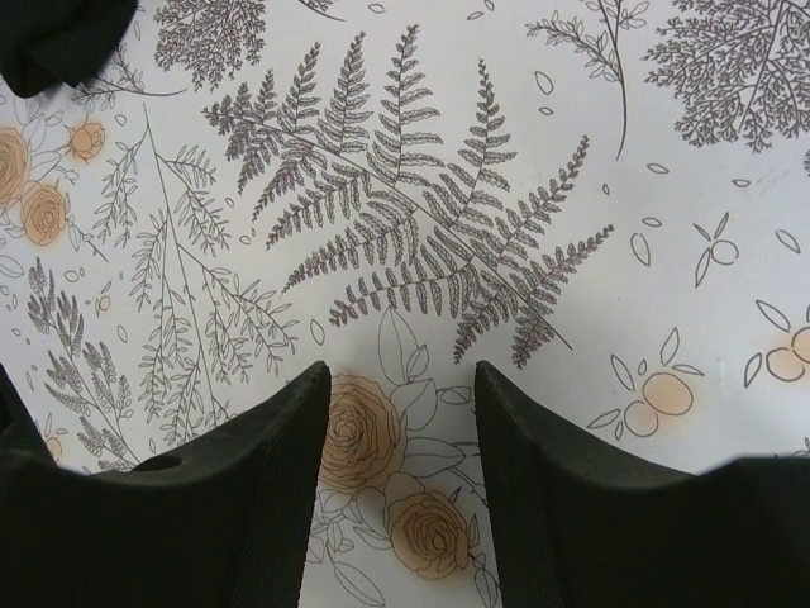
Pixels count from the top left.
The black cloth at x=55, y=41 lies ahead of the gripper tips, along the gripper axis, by 5.3 inches.
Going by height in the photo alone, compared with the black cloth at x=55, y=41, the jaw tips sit lower.
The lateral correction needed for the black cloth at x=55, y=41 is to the left.
